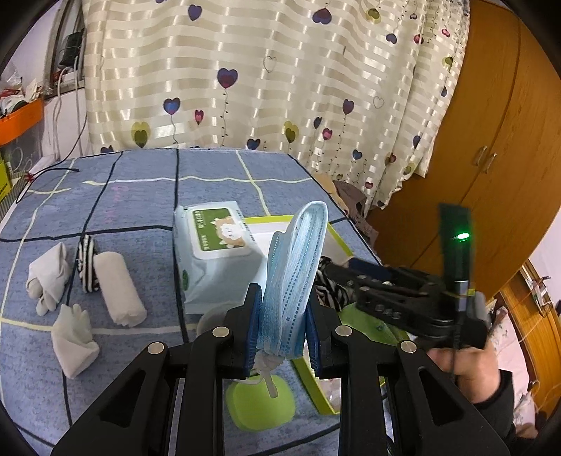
Along the camera's viewing axis, the folded blue face mask at pixel (x=294, y=260) is 103 mm out.
Of the two, the rolled white socks at pixel (x=119, y=288) and the spot at pixel (x=416, y=185), the farther is the spot at pixel (x=416, y=185).
Between the wet wipes pack at pixel (x=214, y=253) and the blue checked bedspread at pixel (x=140, y=196), the one that lies farther from the camera is the blue checked bedspread.
Measured from the camera, the spot at pixel (x=237, y=402) is 116 mm away.
The z-distance from the camera to the spot at pixel (x=153, y=326) is 176 mm.
The straight-line distance between the wet wipes pack at pixel (x=214, y=253) and the rolled white socks at pixel (x=119, y=288) is 111 mm.
